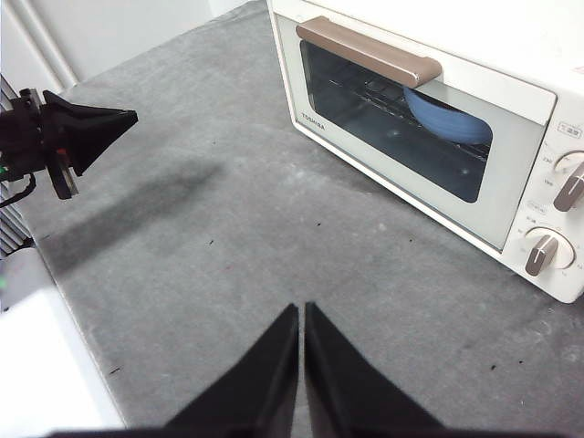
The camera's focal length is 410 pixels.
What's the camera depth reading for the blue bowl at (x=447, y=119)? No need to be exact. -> 13in
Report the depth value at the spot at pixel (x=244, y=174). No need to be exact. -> 21in
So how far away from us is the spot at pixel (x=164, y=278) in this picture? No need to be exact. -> 17in
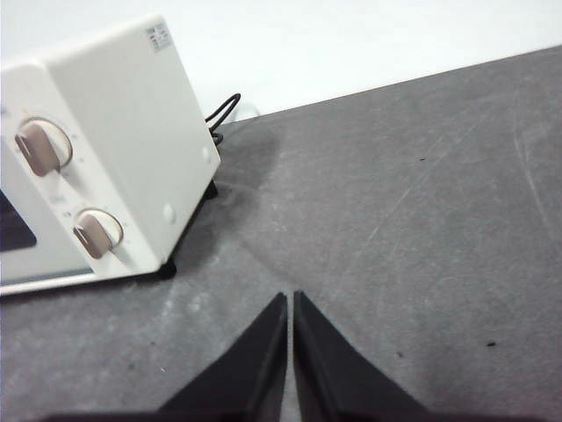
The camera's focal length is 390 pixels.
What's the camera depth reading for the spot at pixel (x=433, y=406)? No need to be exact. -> 8in
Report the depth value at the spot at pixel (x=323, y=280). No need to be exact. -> 12in
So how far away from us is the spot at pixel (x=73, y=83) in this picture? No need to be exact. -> 11in
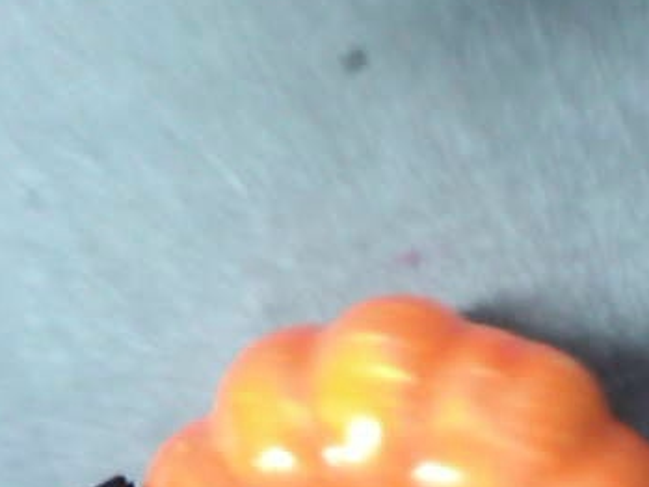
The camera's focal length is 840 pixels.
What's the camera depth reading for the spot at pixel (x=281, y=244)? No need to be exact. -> 7in
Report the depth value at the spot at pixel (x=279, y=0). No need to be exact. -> 7in
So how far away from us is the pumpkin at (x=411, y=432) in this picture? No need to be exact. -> 4in
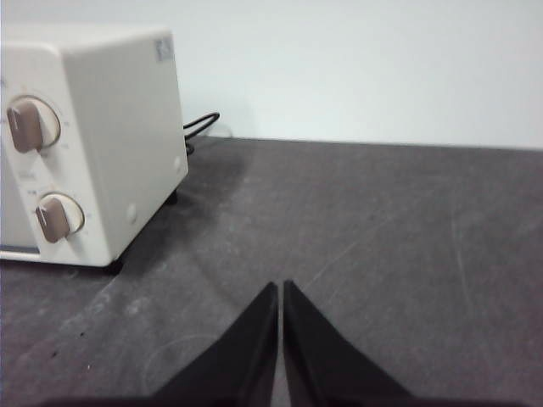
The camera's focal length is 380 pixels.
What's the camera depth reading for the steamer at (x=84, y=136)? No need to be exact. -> 11in
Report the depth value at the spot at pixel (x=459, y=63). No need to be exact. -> 25in
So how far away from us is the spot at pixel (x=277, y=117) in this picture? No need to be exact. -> 28in
